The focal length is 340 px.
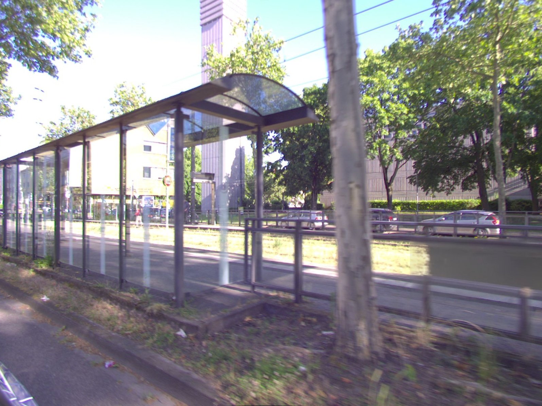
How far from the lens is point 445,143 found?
3338cm

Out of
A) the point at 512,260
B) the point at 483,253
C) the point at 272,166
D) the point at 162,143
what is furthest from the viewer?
the point at 272,166

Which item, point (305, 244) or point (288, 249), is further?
point (305, 244)

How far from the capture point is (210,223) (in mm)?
21567

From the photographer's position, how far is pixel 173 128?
3.85 metres

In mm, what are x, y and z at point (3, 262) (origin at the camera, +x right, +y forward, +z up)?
(-6142, 7673, -1322)

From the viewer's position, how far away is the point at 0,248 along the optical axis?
9489 millimetres

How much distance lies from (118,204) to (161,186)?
74.6 meters

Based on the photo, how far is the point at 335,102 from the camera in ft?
8.97

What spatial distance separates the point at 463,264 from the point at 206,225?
15279mm

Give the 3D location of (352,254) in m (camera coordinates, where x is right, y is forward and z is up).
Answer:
(2.27, 9.51, -1.41)

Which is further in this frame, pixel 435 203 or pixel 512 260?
pixel 435 203

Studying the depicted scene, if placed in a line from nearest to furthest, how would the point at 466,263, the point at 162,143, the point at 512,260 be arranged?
the point at 162,143 < the point at 466,263 < the point at 512,260

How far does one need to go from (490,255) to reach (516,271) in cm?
251

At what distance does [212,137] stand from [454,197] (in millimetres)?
46506

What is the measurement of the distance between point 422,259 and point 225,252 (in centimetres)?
542

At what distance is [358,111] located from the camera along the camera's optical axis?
2602 mm

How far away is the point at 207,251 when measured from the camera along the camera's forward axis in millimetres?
10744

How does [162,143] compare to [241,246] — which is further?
[241,246]

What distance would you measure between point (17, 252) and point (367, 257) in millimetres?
9011

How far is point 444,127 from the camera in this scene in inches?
1450

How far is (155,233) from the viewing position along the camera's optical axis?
700 inches

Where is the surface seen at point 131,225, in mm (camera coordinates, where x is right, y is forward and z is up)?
(-9823, 23620, -1522)
